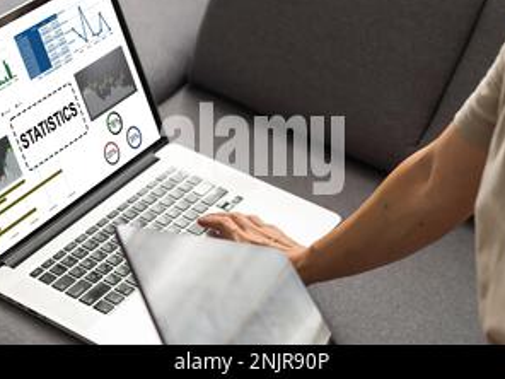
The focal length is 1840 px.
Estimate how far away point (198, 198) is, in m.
2.109
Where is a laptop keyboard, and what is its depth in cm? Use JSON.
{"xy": [103, 250], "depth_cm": 201.6}
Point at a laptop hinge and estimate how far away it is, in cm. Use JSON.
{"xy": [79, 212], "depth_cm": 206.7}
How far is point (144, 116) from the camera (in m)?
2.168
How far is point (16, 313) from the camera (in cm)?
196.3
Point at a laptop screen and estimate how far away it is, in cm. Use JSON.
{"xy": [33, 116], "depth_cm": 201.8}
